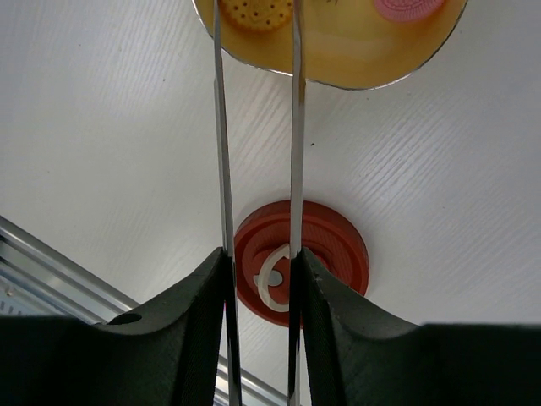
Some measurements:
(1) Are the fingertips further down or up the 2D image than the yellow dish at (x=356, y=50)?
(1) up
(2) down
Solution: (2)
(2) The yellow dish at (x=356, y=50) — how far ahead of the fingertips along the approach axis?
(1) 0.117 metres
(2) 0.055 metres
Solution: (1)
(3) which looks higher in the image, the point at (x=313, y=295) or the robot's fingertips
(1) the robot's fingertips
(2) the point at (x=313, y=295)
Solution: (1)
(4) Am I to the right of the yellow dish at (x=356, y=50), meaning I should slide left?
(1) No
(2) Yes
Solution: (1)
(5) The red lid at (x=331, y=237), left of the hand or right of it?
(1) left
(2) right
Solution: (2)
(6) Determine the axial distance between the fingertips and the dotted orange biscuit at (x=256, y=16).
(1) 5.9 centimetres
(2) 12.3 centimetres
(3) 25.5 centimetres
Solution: (2)
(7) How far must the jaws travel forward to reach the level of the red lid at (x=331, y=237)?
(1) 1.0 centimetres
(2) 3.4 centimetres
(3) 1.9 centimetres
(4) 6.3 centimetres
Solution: (4)
